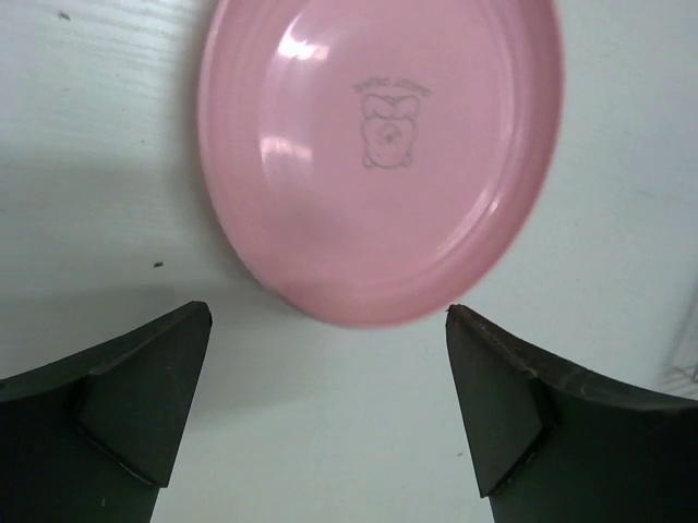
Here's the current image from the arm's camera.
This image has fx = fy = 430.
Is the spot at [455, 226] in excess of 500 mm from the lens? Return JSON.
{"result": false}

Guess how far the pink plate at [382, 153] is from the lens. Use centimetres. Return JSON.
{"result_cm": 22.5}

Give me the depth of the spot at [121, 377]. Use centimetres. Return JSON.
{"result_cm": 9.4}

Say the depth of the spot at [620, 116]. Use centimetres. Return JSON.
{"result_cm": 31.0}

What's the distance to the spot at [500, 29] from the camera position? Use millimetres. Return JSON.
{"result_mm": 234}

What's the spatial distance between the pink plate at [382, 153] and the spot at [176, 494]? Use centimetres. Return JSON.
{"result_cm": 21.7}

